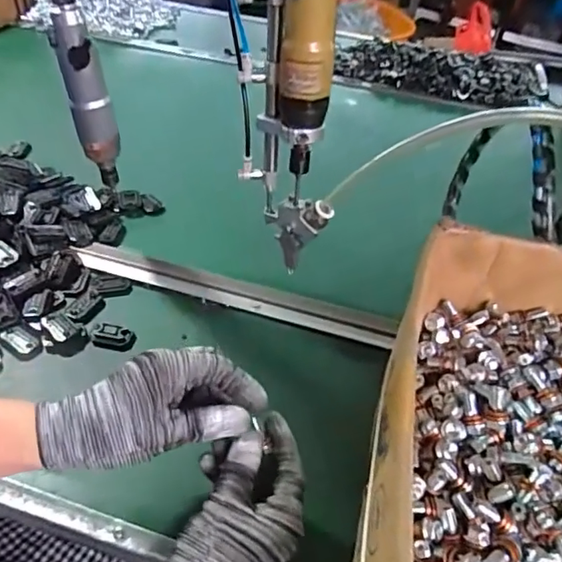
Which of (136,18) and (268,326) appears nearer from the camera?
(268,326)

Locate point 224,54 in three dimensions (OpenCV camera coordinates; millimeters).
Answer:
(-120, -469, 1130)

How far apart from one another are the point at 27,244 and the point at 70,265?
55 mm

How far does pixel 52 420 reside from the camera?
12.42 inches

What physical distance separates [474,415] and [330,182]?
0.65 metres

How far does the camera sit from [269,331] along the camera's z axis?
550 millimetres

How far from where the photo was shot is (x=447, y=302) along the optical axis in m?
0.46

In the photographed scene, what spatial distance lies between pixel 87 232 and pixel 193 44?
680 millimetres

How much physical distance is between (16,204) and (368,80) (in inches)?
27.52

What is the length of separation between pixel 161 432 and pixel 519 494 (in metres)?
0.23

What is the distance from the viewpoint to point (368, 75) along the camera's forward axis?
1041 mm

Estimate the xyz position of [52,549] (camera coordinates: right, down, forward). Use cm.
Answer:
(-25.9, 30.4, 57.1)

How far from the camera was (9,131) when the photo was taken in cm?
102.3

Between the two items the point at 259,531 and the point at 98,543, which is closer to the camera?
the point at 259,531

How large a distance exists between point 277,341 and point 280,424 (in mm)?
172

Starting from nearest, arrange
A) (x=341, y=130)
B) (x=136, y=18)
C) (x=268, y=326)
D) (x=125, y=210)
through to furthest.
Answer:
(x=268, y=326) → (x=125, y=210) → (x=341, y=130) → (x=136, y=18)

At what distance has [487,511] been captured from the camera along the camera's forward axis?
0.33 meters

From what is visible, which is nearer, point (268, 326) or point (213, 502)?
point (213, 502)

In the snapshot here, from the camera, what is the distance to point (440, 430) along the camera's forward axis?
375 millimetres

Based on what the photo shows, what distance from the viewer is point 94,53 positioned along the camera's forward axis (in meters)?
0.48

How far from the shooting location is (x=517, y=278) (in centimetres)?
44.7

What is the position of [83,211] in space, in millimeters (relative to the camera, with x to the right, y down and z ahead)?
(-246, -85, 653)

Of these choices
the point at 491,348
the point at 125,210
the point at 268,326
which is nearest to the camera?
the point at 491,348
